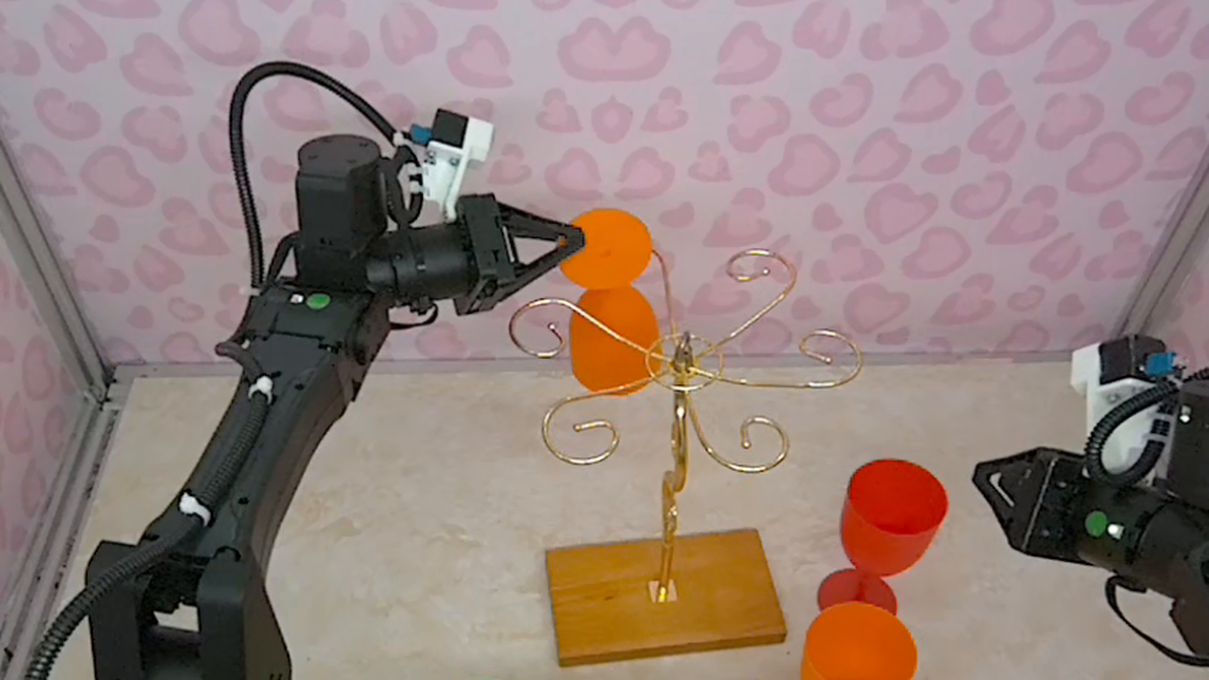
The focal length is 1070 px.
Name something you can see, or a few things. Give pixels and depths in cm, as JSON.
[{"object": "red wine glass", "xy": [892, 514], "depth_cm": 90.5}]
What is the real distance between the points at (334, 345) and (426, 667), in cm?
40.3
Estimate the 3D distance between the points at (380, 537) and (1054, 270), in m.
0.786
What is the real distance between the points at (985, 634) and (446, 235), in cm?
63.0
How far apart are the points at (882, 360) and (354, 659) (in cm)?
68.9
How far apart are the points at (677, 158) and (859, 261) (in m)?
0.245
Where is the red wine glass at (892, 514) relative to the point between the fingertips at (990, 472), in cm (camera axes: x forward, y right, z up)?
13.5, -2.7, -3.7
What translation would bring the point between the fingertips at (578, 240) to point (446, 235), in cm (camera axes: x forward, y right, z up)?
-5.2, -9.8, -0.7
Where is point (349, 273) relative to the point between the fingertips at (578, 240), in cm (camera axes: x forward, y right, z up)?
-10.2, -16.0, -4.3
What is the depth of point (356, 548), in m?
1.080
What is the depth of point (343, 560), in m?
1.074
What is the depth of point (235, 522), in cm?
59.6
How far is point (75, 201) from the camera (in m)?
1.090
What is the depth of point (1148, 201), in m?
1.112
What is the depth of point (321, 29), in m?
0.960
